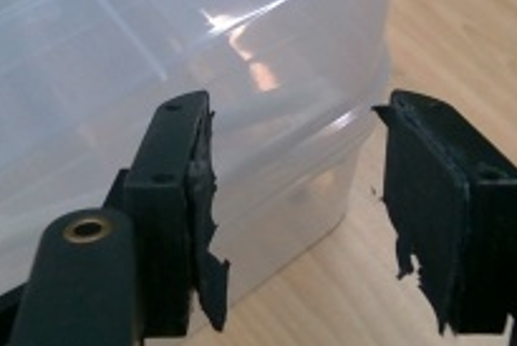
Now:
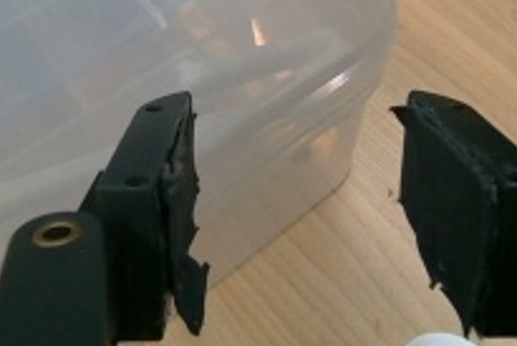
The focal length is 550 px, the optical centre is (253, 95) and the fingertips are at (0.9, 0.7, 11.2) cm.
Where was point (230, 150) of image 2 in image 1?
[231, 188]
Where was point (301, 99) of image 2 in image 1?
[298, 142]
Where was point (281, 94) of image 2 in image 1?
[279, 137]
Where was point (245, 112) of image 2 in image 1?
[246, 153]
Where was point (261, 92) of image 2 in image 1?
[260, 135]
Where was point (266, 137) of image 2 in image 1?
[264, 177]
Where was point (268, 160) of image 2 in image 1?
[266, 199]
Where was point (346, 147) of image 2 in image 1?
[342, 190]
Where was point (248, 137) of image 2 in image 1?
[248, 176]
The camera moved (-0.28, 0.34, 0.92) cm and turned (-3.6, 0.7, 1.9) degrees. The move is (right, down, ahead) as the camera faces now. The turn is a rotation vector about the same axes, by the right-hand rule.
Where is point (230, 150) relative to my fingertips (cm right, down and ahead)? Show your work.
Same point in image 1: (231, 188)
Lens distortion: small
Without the rotation = (231, 188) rotated by (3.6, -0.7, -1.9) degrees = (227, 154)
Shift in y = 154 - 150 = 4 px, too small to triangulate
Estimated depth ≈ 17.7 cm
Right of the camera = (x - centre x) · depth / focal length = (230 - 253) · 17.7 / 550 = -0.7 cm
Down from the camera = (y - centre y) · depth / focal length = (150 - 95) · 17.7 / 550 = 1.8 cm
From the fingertips = (right, down, depth) - fingertips = (-0.7, 1.8, 17.7) - (0.9, 0.7, 11.2) = (-1.6, 1.1, 6.5) cm
Would the fingertips close on that exact spot? no
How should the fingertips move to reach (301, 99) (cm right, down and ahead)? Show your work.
Same point in image 1: (298, 142)
Lens distortion: small
Without the rotation = (298, 142) rotated by (3.6, -0.7, -1.9) degrees = (292, 106)
Shift in x = 292 - 301 = -9 px, too small to triangulate
Estimated depth ≈ 18.2 cm
Right of the camera = (x - centre x) · depth / focal length = (301 - 253) · 18.2 / 550 = 1.6 cm
Down from the camera = (y - centre y) · depth / focal length = (99 - 95) · 18.2 / 550 = 0.1 cm
From the fingertips = (right, down, depth) - fingertips = (1.6, 0.1, 18.2) - (0.9, 0.7, 11.2) = (0.7, -0.6, 7.0) cm
Would the fingertips close on that exact spot? no
